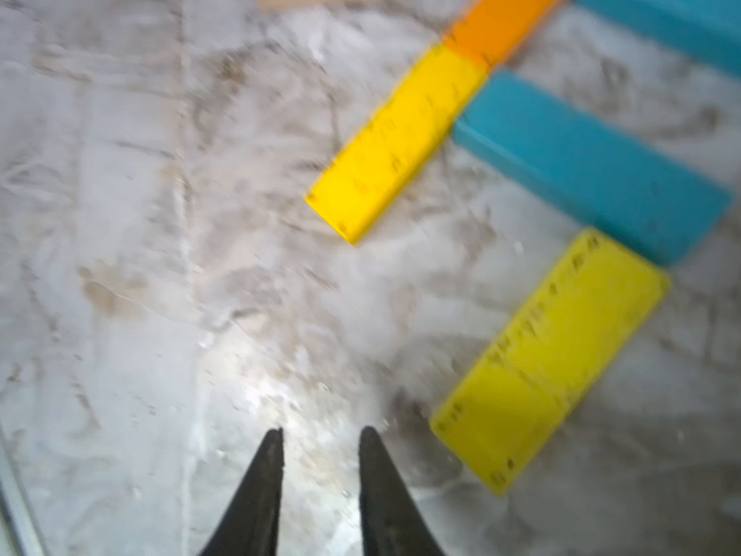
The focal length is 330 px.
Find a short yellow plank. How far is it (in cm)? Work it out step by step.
Position in the image: (601, 291)
Opposite edges: (462, 461), (632, 252)
Apparent size = sqrt((632 - 462)^2 + (461 - 252)^2) = 269 px
Physical size: about 8.9 cm
Depth = focal length * physical size / apparent size = 330 * 8.9 / 269 = 10.9 cm
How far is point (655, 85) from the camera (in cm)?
13.4
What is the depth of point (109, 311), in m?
0.19
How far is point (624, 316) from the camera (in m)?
0.11
